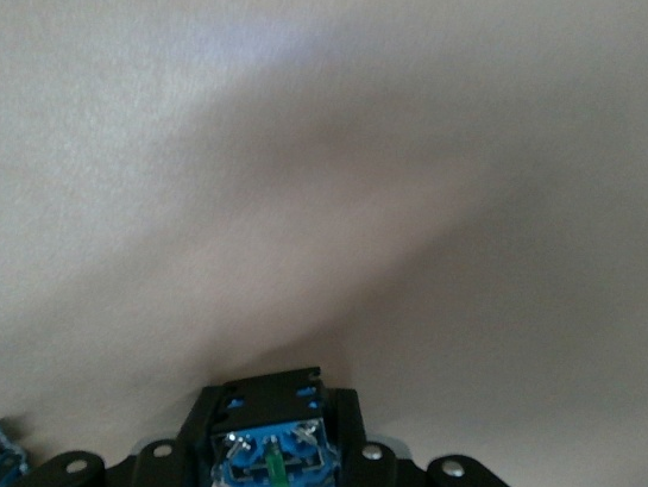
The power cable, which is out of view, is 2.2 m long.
- Could you estimate how far the spot at (192, 172) is from the camera, in inches?
- It's 5.4 inches away.
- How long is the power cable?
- The power cable is 2.2 m long.
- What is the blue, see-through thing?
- It looks like a clear blue casing with metal and green parts inside.
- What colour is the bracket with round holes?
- The bracket is black.
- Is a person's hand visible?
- No, none visible.
- Depth of the spot at (274, 473) from the viewer, in inches?
- The depth is 5.2 inches.
